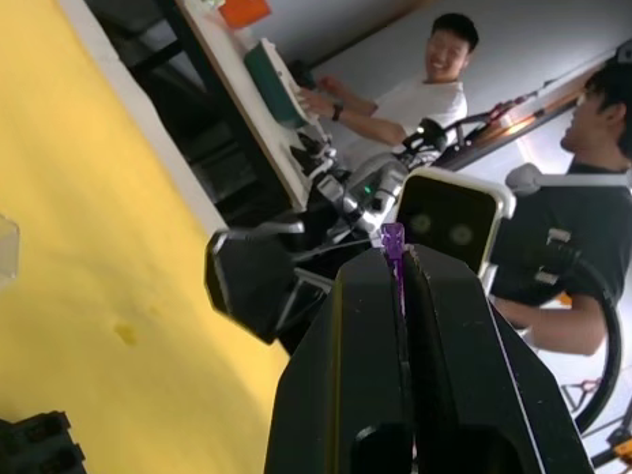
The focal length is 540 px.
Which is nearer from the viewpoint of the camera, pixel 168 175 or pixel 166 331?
pixel 166 331

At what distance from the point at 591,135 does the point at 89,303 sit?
42.68 inches

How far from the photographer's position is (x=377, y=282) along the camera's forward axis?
78mm

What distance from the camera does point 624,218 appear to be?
0.947 meters

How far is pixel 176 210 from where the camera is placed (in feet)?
1.863

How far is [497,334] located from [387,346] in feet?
0.047

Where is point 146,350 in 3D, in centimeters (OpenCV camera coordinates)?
(-11.5, 7.7, 37.2)

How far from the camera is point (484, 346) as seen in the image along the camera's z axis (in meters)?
0.066

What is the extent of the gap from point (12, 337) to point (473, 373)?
0.263 metres

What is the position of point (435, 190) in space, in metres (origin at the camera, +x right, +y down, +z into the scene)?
(0.049, -0.020, 0.221)

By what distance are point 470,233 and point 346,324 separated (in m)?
0.157

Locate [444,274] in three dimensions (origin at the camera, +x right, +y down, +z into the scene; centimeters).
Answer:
(1.9, 0.6, 8.0)

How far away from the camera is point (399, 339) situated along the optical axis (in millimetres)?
69

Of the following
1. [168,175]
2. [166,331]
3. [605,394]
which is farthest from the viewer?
[168,175]

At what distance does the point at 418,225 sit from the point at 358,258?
14.1 centimetres

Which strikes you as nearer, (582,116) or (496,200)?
(496,200)

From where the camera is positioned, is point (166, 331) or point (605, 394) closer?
point (605, 394)

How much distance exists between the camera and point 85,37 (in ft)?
1.962

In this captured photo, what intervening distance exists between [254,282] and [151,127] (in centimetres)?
50.6

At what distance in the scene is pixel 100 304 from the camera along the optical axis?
1.150 ft

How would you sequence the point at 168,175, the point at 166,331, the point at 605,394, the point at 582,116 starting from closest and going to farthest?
1. the point at 605,394
2. the point at 166,331
3. the point at 168,175
4. the point at 582,116

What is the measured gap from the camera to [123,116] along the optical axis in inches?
22.30

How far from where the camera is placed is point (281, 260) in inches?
8.05
